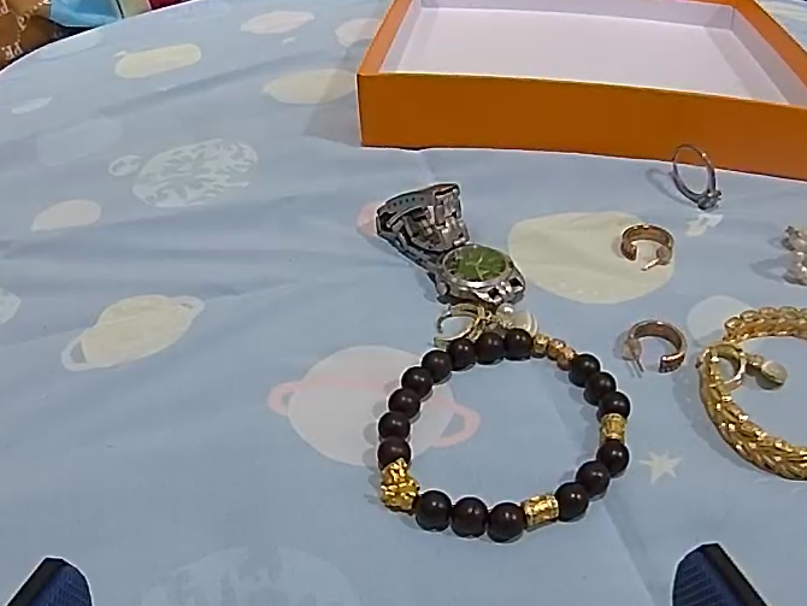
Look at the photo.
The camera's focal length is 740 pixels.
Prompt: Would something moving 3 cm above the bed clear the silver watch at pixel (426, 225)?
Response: Yep

